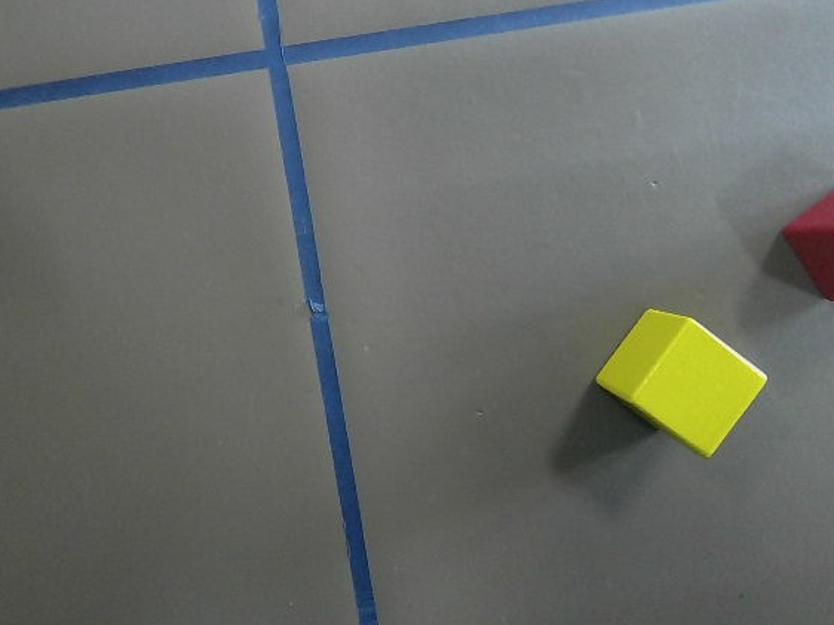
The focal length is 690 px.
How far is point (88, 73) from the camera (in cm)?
35.8
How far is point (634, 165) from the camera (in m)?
0.37
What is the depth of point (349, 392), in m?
0.37
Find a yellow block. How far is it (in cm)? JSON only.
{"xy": [681, 382], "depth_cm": 32.6}
